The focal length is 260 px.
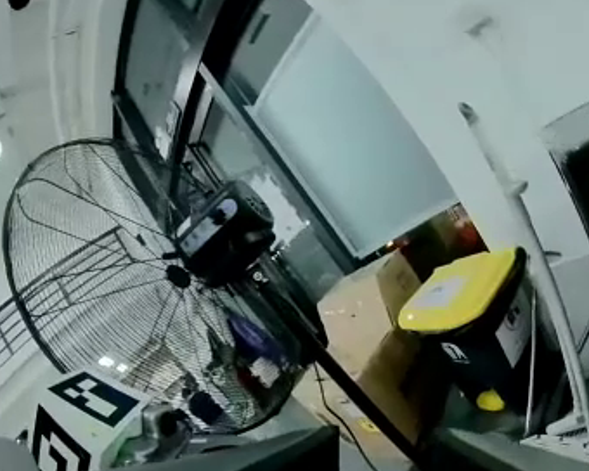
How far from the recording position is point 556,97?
0.471 m

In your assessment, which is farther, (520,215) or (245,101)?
(245,101)

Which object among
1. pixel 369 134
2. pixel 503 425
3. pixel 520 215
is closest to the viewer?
pixel 520 215

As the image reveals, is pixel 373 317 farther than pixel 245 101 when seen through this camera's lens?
No

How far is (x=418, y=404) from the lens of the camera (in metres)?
0.804

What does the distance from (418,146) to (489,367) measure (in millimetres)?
1006

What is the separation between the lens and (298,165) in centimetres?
171.9

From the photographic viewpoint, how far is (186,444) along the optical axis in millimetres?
172

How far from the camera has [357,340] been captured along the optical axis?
1.068 metres

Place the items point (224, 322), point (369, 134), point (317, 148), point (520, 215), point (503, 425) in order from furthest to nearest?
point (224, 322) → point (317, 148) → point (369, 134) → point (503, 425) → point (520, 215)

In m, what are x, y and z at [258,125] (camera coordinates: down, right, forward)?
(-0.715, -0.250, 1.791)

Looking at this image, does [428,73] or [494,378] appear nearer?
[494,378]

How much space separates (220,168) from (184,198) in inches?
35.43

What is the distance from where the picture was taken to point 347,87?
128.7 cm

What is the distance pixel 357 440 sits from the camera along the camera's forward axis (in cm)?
88.3

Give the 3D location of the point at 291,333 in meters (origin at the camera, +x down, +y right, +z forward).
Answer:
(0.226, -0.014, 0.600)

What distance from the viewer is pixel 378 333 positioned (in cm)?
98.3

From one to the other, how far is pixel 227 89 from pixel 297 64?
617 mm

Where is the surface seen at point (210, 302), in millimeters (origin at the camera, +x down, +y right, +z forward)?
(662, -900, 2790)

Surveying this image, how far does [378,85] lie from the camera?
116.8 cm

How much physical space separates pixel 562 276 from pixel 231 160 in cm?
219.1

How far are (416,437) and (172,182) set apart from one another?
3094mm

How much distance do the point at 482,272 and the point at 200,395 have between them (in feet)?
14.318
